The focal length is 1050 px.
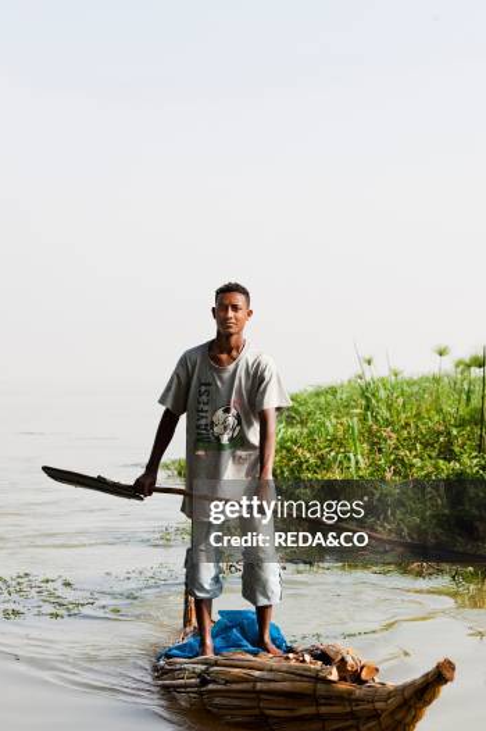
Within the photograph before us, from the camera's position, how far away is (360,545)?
7.95 meters

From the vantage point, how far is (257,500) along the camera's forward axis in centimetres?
450

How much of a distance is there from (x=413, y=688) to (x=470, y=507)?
4391 millimetres

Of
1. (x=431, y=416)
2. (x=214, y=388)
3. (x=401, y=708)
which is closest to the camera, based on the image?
(x=401, y=708)

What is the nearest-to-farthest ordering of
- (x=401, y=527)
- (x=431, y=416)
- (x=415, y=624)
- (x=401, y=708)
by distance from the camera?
1. (x=401, y=708)
2. (x=415, y=624)
3. (x=401, y=527)
4. (x=431, y=416)

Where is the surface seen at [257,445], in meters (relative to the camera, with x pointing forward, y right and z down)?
(4.57, 0.06, 0.35)

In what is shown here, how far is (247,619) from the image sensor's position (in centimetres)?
485

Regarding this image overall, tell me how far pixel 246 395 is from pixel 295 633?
222 centimetres

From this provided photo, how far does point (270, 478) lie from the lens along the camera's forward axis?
449 cm

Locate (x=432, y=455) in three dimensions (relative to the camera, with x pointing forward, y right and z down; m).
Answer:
(8.71, 1.57, 0.74)

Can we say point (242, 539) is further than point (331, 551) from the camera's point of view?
No

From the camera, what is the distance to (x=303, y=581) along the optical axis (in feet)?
24.5

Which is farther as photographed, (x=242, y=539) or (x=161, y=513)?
(x=161, y=513)

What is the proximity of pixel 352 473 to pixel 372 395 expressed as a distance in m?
1.88

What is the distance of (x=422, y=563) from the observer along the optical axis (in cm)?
773

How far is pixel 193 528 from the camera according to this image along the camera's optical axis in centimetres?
466

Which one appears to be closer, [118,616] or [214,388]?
[214,388]

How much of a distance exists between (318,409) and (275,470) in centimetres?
337

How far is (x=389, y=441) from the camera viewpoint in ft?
30.0

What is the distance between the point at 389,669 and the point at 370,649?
1.37ft

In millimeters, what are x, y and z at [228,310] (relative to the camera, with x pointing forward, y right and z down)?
(4478, -62, -233)

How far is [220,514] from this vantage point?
4560mm

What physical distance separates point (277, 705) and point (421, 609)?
2.82 metres
